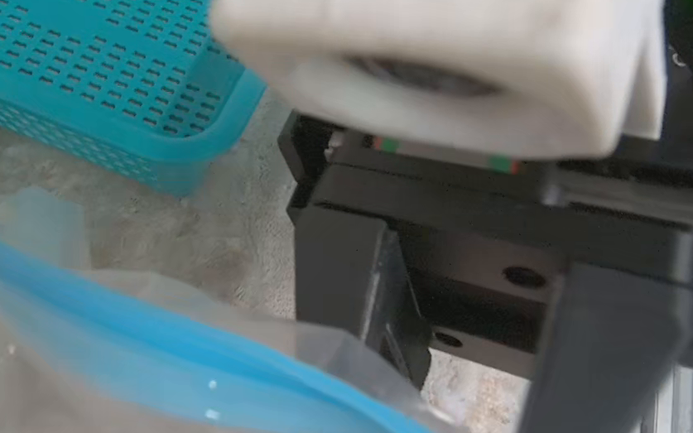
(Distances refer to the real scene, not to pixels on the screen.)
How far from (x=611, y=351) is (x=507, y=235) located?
0.02 metres

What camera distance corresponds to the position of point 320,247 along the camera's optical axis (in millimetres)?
111

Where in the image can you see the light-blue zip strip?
[157,338]

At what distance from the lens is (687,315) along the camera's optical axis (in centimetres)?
9.2

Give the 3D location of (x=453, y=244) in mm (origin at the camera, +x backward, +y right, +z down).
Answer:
(-106, 20, 5)

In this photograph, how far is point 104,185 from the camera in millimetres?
344

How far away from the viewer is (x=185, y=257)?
1.098 feet

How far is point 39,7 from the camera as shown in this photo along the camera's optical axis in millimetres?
389

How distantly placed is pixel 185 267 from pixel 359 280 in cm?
24.7

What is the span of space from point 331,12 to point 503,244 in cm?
6.6

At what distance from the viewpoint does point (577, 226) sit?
0.10m

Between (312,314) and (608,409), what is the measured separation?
54 millimetres

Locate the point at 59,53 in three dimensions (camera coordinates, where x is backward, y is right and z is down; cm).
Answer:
(-37.7, -20.1, -10.6)

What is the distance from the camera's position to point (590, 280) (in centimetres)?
9.5

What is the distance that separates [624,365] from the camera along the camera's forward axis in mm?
94
